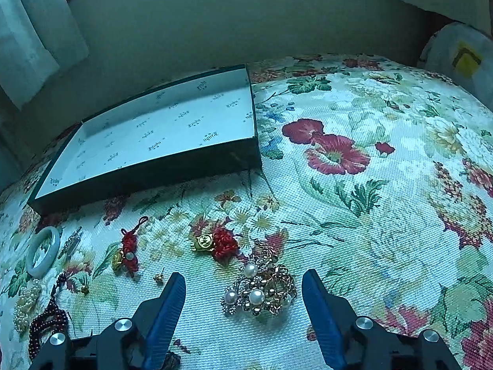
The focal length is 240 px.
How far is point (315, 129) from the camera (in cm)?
24.3
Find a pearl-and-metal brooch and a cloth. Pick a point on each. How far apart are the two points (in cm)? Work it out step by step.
Pearl-and-metal brooch: at (264, 286), depth ~ 14.0 cm
Cloth: at (391, 184), depth ~ 18.2 cm
Offset across the image ~ 13.5 cm
Depth offset = 18.2 - 14.0 = 4.2 cm
Straight-line distance = sqrt(offset across the image**2 + depth offset**2) = sqrt(13.5**2 + 4.2**2) = 14.1 cm
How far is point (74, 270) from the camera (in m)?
0.198
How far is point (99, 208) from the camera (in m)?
0.244
